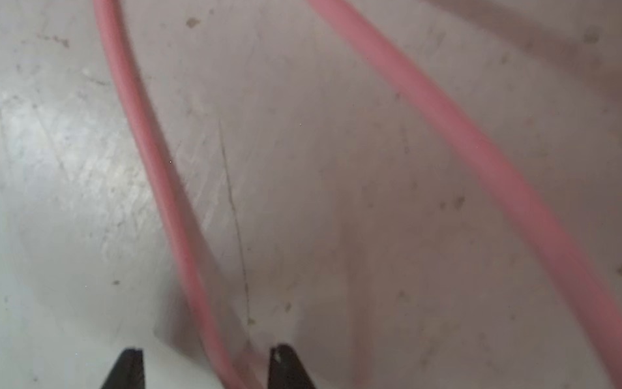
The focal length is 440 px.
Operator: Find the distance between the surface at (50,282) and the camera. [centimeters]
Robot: 10.1 cm
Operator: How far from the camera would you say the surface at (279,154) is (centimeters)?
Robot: 9.4 cm
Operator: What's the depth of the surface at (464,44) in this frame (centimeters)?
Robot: 8.9 cm
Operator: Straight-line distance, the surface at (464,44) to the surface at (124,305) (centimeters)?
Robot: 9.2 cm
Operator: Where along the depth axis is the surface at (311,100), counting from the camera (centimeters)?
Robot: 9.0 cm
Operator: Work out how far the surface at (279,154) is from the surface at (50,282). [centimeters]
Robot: 6.4 cm
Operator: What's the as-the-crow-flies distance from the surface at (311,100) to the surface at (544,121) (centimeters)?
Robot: 4.4 cm
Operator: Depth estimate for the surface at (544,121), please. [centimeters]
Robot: 9.5 cm
